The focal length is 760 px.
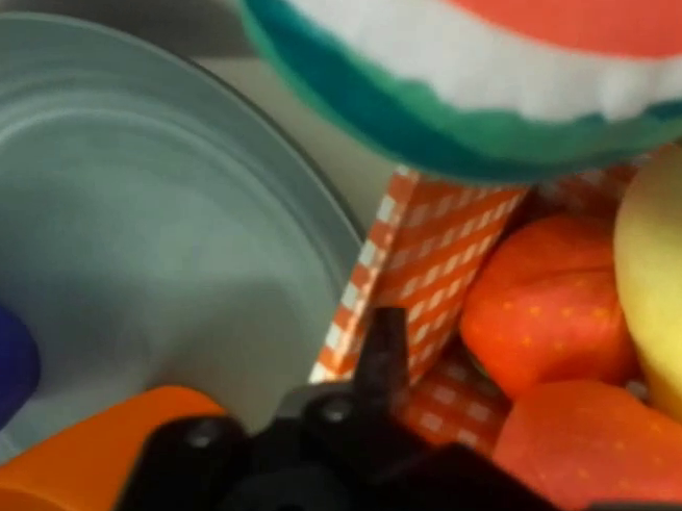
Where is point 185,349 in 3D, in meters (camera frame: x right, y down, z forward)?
(-0.058, 0.036, 0.308)

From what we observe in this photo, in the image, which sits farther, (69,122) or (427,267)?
(69,122)

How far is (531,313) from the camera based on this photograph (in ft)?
0.62

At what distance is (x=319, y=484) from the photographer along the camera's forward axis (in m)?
0.12

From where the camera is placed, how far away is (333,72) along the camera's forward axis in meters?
0.08

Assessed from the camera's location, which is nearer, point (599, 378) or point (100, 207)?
point (599, 378)

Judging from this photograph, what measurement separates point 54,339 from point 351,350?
20.4 centimetres

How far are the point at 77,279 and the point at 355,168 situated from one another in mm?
127

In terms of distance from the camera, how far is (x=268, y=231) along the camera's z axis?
27.4 centimetres

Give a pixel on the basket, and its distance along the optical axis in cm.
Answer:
[444, 248], 17.6 cm

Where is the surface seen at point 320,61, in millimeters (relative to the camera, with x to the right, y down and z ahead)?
(-2, -20, 80)

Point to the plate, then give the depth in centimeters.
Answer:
(96, 202), 29.9 centimeters

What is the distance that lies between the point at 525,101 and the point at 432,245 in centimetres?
9.3

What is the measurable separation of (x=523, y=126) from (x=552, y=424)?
0.11 m

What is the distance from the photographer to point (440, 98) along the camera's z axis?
0.251ft

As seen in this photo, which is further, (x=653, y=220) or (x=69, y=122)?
(x=69, y=122)

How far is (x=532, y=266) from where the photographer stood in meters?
0.19

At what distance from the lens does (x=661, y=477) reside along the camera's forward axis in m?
0.15

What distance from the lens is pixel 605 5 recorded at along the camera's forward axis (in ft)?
0.24
